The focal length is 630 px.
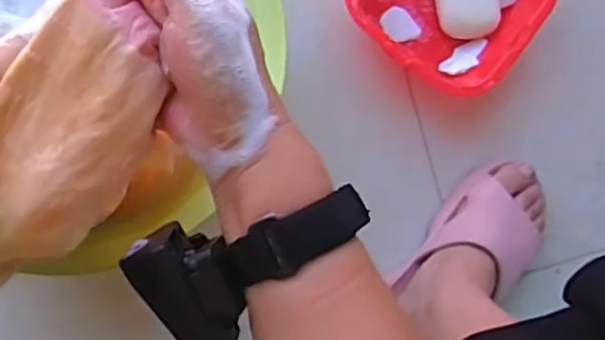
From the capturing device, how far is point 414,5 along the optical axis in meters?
0.679

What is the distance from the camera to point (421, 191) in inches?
26.48

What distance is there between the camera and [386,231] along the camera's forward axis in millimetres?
669

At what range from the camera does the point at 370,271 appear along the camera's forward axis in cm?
30.4

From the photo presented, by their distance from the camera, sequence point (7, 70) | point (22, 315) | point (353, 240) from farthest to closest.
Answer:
point (22, 315), point (353, 240), point (7, 70)

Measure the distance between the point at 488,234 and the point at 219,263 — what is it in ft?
1.326

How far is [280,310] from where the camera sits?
0.292 m

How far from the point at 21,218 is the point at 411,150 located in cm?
45.9

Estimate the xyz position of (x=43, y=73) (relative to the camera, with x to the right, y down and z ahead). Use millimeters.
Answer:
(-120, -45, 279)

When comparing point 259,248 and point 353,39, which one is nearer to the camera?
point 259,248

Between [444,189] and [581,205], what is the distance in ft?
0.580

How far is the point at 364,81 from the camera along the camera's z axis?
0.671 m

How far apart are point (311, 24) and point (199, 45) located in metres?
0.414

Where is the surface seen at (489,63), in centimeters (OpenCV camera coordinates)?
(18.9, -11.1, 65.6)

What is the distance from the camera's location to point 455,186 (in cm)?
68.4

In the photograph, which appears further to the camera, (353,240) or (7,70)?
(353,240)

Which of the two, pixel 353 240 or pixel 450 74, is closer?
pixel 353 240

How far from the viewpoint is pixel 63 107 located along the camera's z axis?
0.282m

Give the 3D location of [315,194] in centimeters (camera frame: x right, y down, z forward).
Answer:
(0.5, 1.0, 29.8)

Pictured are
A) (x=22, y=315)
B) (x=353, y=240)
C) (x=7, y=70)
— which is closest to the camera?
(x=7, y=70)

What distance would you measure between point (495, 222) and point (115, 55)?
18.09 inches

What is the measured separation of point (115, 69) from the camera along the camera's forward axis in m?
0.280

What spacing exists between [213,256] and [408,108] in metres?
0.420
